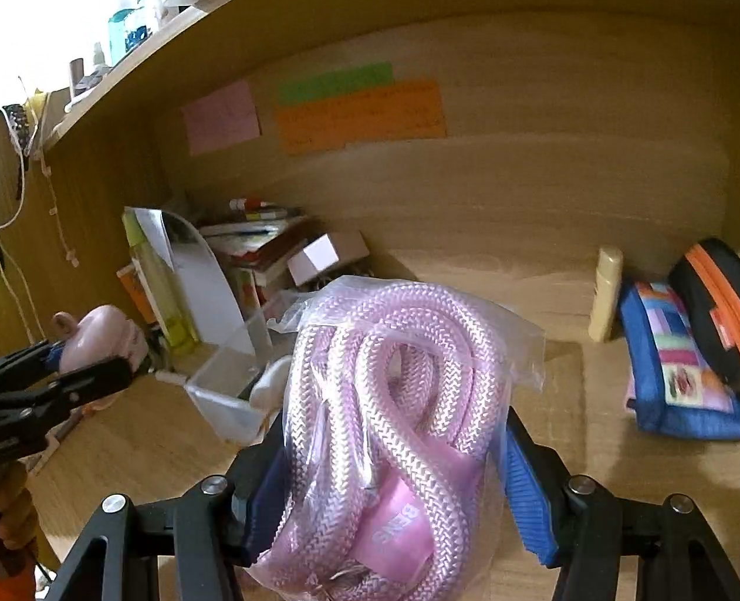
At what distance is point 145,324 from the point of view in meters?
0.505

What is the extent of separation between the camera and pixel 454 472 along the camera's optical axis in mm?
87

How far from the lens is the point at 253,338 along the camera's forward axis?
1.178 feet

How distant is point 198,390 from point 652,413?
363 mm

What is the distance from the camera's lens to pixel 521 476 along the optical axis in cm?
7.8

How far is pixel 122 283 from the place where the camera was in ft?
1.529

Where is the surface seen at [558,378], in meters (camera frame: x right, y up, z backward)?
(0.182, -0.074, -0.310)

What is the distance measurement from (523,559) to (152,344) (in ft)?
1.820

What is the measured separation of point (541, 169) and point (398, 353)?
1.007 ft

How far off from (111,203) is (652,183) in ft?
2.312

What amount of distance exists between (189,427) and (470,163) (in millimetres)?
416

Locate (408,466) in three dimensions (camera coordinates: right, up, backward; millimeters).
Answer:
(10, -43, -86)

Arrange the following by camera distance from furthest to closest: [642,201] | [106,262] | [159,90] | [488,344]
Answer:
[106,262] > [159,90] > [642,201] > [488,344]

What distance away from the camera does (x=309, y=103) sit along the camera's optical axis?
0.385 meters

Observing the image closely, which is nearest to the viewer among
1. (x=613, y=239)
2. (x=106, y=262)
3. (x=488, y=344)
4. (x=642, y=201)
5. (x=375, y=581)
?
(x=375, y=581)

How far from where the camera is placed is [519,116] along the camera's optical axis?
1.003ft

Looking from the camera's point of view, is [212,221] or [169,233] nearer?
[169,233]

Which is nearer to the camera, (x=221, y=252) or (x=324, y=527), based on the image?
(x=324, y=527)

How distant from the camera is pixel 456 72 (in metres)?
0.306

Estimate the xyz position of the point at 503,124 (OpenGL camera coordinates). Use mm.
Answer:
(130, 180, -317)

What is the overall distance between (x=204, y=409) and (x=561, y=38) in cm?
48.6

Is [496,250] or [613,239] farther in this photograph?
[496,250]

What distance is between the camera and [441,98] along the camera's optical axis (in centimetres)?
32.8
